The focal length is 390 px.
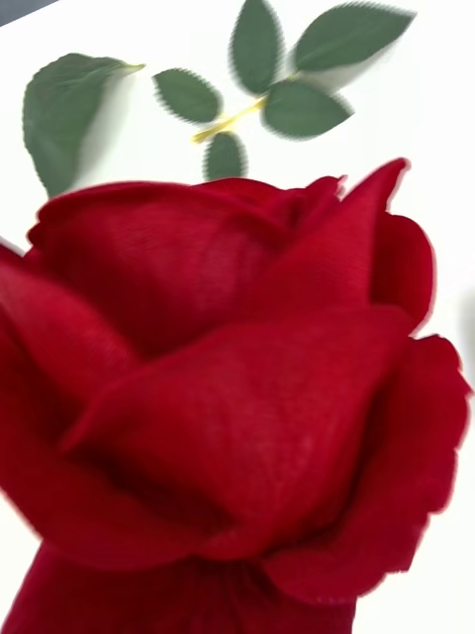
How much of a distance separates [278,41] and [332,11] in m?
0.04

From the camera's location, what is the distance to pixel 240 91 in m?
0.25

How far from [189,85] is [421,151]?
156 mm

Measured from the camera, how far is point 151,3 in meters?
0.25

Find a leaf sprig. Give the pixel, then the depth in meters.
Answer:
(252, 88), 0.249 meters

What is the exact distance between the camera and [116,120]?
26.7cm

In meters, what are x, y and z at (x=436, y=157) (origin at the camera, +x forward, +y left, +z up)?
(0.247, -0.131, 0.103)

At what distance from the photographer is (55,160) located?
0.882 feet

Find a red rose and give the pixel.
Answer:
(238, 396)

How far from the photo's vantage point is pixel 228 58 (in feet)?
0.81

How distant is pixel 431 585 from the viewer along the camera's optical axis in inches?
12.10

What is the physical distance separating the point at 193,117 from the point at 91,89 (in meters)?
0.07

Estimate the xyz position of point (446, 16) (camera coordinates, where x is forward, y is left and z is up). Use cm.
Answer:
(23.1, -12.8, 18.1)

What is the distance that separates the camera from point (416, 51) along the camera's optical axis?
0.24 meters

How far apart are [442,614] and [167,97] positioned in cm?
44.5

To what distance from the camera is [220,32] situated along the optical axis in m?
0.25
